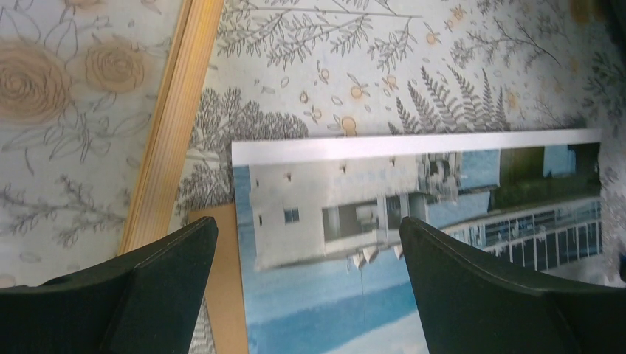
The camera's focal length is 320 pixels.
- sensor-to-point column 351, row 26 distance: 22.3 centimetres
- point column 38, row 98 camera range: 15.0 centimetres
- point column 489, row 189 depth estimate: 27.4 centimetres
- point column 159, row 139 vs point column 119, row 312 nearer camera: point column 119, row 312
